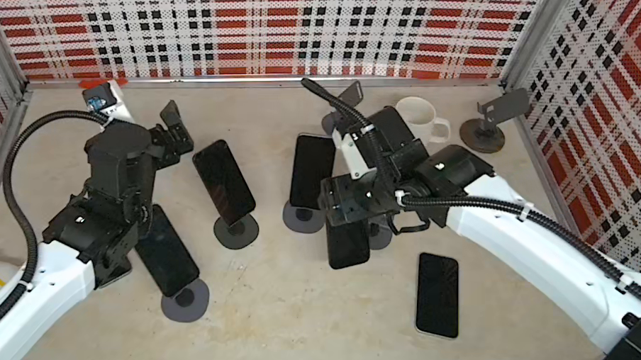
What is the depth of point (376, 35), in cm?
121.2
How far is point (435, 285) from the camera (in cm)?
91.7
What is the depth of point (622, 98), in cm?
91.4
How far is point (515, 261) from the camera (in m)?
0.505
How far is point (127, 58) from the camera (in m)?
1.241
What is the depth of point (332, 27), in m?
1.187
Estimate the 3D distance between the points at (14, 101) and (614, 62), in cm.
126.5
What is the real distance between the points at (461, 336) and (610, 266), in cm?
46.1
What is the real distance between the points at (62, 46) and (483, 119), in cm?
93.4
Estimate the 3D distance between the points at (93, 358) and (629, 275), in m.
0.744
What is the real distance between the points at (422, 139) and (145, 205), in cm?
68.2
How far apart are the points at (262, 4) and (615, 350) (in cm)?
87.9
